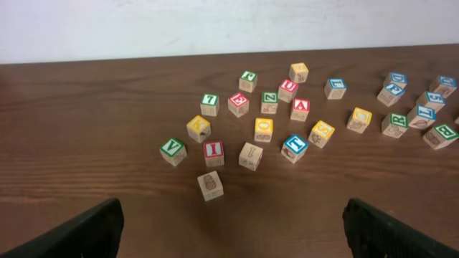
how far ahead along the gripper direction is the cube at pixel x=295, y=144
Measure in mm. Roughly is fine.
261 millimetres
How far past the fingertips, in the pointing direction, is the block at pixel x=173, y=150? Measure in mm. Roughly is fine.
251 millimetres
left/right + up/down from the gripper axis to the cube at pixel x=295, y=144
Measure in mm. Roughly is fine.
105 millimetres right, then 118 millimetres down
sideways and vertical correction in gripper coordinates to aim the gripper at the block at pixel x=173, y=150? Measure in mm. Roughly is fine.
93 millimetres left, then 124 millimetres down
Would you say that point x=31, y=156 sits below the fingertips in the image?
no
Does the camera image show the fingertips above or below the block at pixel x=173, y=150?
below
